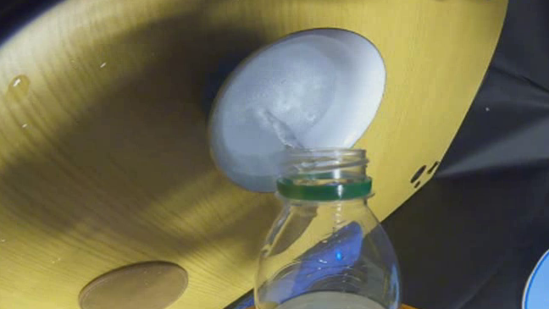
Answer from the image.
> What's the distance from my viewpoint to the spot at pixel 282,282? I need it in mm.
Around 91 millimetres.
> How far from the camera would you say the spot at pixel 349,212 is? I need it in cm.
Around 9.3 centimetres.
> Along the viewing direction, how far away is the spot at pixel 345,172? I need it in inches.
Around 3.7 inches.
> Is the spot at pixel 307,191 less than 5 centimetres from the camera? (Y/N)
N.
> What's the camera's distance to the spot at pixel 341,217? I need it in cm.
Around 9.2 centimetres.
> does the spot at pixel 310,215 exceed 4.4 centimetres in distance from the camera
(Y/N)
Y.
